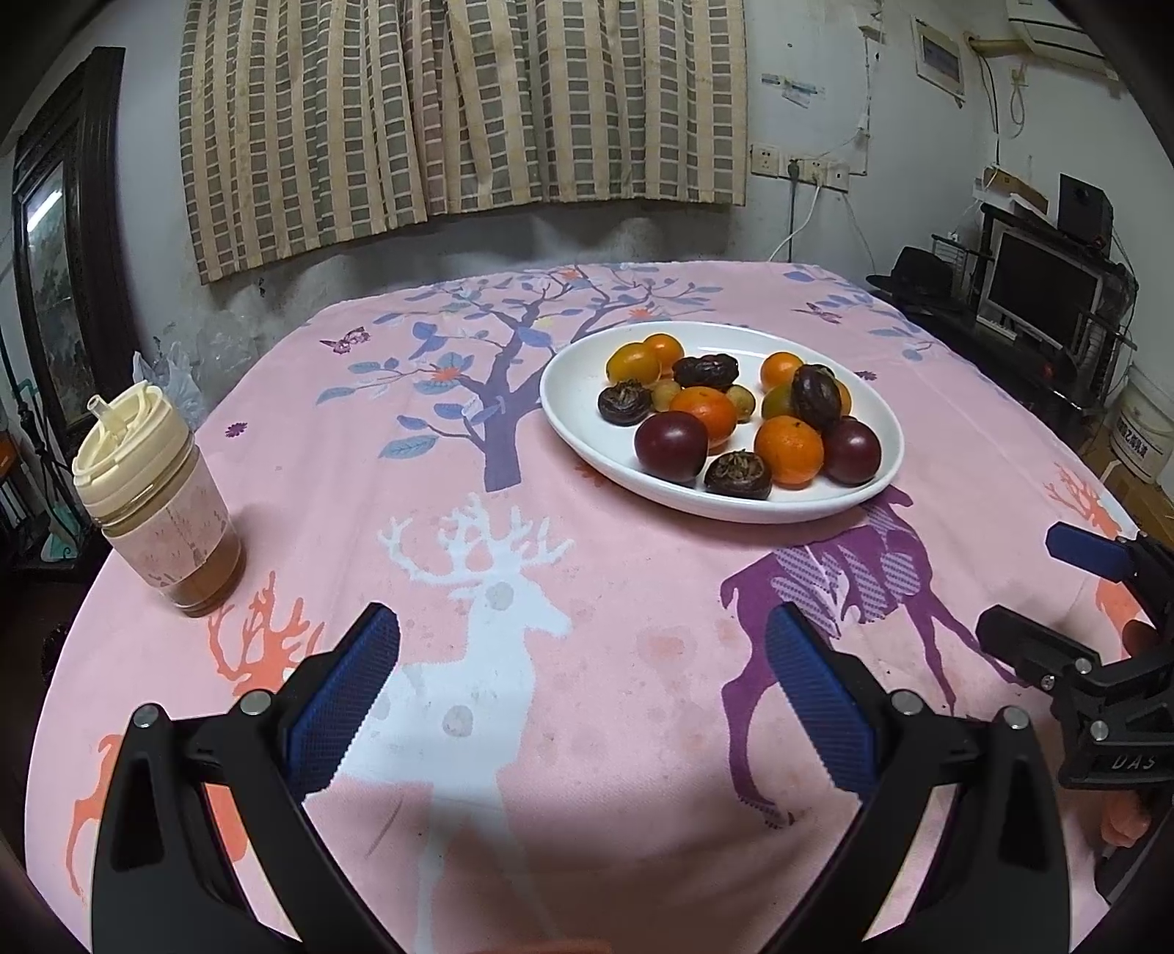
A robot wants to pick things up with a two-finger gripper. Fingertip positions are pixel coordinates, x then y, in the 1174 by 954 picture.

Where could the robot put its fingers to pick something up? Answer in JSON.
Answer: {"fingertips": [[700, 419], [756, 396]]}

